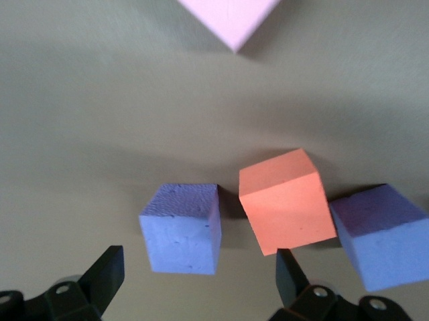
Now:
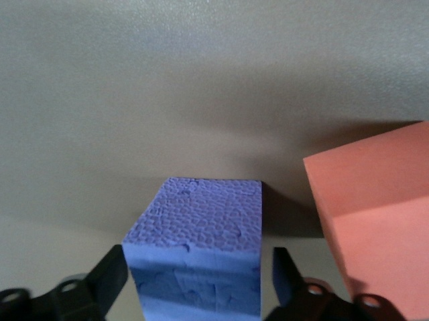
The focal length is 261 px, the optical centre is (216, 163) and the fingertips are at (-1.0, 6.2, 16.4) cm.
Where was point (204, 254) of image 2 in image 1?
[181, 219]
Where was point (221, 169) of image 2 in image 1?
[193, 178]
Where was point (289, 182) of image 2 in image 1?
[233, 184]
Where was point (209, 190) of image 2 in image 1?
[186, 190]
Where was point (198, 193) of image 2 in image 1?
[179, 192]
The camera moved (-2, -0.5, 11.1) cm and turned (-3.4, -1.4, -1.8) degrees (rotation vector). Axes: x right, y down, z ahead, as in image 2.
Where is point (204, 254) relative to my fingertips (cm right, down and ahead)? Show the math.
Same point in image 1: (181, 219)
Lens distortion: small
With the camera's turn undone = (181, 219) rotated by (3.4, 1.4, 1.8) degrees = (186, 202)
Shift in y = 202 - 254 = -52 px
Pixels from centre = 202 - 163 = 39 px
Depth = (focal length × move down - pixels from centre × move ahead) / shift = (261 × (-0.5) - 39 × 11.1) / (-52) = (-130.5 - 432.9) / (-52) = -563.4 / (-52) = 10.8 cm
Right of the camera = (x - centre x) × depth / focal length = (204 - 216) × 10.8 / 261 = -0.5 cm
Down from the camera = (y - centre y) × depth / focal length = (254 - 163) × 10.8 / 261 = 3.8 cm
From the fingertips = (right, down, depth) - fingertips = (-0.5, 3.8, 10.8) - (-1.0, 6.2, 16.4) = (0.5, -2.4, -5.6) cm
Between the fingers? no
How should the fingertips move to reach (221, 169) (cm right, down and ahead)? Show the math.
Same point in image 1: (193, 178)
Lens distortion: small
With the camera's turn undone = (193, 178) rotated by (3.4, 1.4, 1.8) degrees = (199, 162)
Shift in x = 199 - 221 = -22 px
Pixels from centre = 199 - 216 = -17 px
Depth = (focal length × move right - pixels from centre × move ahead) / shift = (261 × (-2) - (-17) × 11.1) / (-22) = (-522 - (-188.7)) / (-22) = -333.3 / (-22) = 15.2 cm
Right of the camera = (x - centre x) × depth / focal length = (221 - 216) × 15.2 / 261 = 0.3 cm
Down from the camera = (y - centre y) × depth / focal length = (169 - 163) × 15.2 / 261 = 0.3 cm
From the fingertips = (right, down, depth) - fingertips = (0.3, 0.3, 15.2) - (-1.0, 6.2, 16.4) = (1.3, -5.9, -1.2) cm
Between the fingers? no
